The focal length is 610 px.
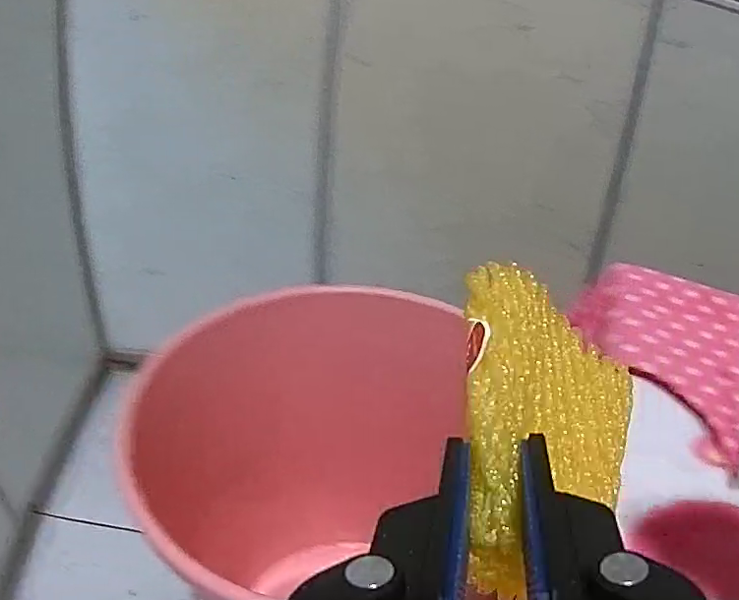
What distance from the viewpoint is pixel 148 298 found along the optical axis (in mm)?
912

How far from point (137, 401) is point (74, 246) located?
66.5 cm

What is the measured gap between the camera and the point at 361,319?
376mm

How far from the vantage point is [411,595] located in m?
0.078

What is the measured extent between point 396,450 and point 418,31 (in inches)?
19.99

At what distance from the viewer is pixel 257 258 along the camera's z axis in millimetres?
864

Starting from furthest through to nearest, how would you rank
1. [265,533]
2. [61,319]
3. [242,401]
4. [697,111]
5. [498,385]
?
[61,319] → [697,111] → [265,533] → [242,401] → [498,385]

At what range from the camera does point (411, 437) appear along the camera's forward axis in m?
0.403

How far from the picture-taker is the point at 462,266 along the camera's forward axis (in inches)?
33.69

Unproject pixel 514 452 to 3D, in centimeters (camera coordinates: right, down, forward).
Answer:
(3.0, 3.3, 12.4)

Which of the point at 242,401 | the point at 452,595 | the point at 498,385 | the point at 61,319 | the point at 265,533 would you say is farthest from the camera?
the point at 61,319

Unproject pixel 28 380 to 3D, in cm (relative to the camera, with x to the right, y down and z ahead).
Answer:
(-46.5, 10.2, 71.8)

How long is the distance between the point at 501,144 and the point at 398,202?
0.517ft

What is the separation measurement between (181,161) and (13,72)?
27.2cm

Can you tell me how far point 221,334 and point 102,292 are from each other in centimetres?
66.2

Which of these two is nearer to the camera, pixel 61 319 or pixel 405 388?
pixel 405 388

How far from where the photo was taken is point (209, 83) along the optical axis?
73.0 centimetres

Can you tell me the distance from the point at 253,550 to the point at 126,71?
614mm

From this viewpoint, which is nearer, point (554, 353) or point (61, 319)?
point (554, 353)

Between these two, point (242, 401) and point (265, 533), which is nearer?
point (242, 401)

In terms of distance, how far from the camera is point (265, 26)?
68.9 cm

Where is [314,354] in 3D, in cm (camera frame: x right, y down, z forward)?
(-3.5, 3.4, 38.3)

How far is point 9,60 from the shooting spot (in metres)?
0.587
